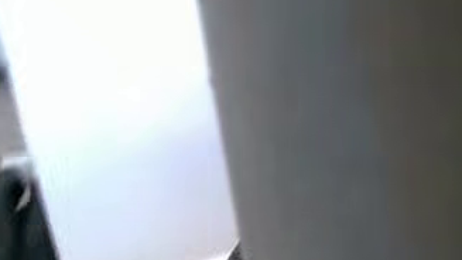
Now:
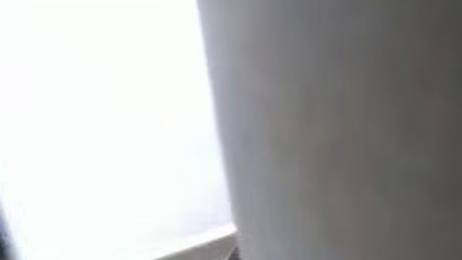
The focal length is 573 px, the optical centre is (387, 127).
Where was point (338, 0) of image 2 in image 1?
out of view
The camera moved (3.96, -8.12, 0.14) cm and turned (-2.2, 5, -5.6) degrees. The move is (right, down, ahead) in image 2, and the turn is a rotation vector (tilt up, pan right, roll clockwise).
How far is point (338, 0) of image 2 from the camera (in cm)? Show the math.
Same point in image 1: out of view, so can't triangulate
Estimated depth ≈ 4.6 cm
